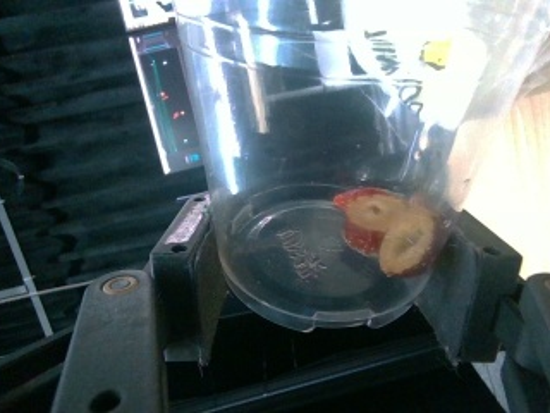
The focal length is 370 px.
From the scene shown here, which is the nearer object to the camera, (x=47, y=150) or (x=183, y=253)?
(x=183, y=253)

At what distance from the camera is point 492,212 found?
388 mm

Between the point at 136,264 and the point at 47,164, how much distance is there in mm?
655

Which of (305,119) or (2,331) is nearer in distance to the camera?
(305,119)

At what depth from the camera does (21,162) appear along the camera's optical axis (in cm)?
182.7

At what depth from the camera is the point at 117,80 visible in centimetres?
173.3

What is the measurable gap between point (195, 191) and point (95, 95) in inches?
25.08

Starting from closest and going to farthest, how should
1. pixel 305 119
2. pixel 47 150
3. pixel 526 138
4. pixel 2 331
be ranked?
pixel 305 119 < pixel 526 138 < pixel 47 150 < pixel 2 331

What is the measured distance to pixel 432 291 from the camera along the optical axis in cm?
9.2

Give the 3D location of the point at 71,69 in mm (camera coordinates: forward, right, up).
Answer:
(1718, -930, 625)

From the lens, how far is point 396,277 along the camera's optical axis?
0.079 meters

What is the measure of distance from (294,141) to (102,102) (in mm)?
1935

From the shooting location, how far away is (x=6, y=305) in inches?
79.51

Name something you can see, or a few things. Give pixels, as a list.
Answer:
- clear plastic cup [306,129]

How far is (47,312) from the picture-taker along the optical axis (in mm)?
2047

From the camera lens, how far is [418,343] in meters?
1.284

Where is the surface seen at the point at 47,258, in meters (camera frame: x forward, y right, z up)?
(1.962, -1.186, -0.274)

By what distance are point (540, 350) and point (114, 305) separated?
73 millimetres
